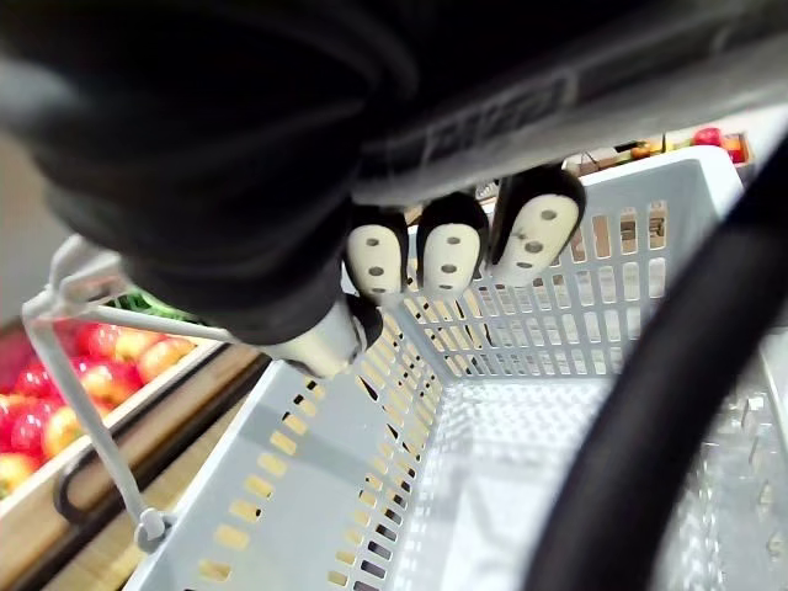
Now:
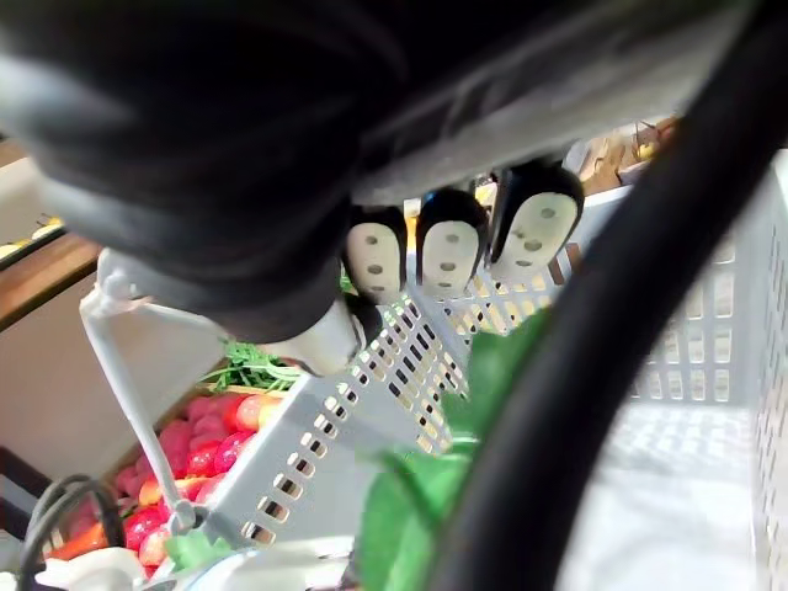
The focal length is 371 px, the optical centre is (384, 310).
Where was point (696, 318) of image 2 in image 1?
[586, 323]
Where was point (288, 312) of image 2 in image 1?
on the gripper
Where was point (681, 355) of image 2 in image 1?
[564, 358]
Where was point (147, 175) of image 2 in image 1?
on the gripper
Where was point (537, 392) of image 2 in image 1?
on the gripper
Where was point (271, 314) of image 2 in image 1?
on the gripper
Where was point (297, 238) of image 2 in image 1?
on the gripper
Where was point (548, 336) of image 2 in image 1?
on the gripper
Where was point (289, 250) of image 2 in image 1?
on the gripper
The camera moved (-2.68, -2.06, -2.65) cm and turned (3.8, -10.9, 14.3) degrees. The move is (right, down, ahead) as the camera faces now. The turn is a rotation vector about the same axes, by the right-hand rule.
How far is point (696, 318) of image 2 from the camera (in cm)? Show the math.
Same point in image 1: (586, 323)
Lens distortion: small
Corrected for the turn = (586, 323) rotated by (-3.8, 10.9, -14.3) degrees = (688, 284)
Disparity in y = 284 - 318 = -34 px
Pixels from centre = 284 - 310 = -26 px
Depth = (focal length * move down - pixels from centre * move ahead) / disparity = (371 * (-2.06) - (-26) * (-2.65)) / (-34) = (-764.26 - 68.9) / (-34) = -833.16 / (-34) = 24.5 cm
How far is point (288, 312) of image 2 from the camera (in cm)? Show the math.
Same point in image 1: it moves with the camera, so can't triangulate
Depth by eye ~ 8.0 cm
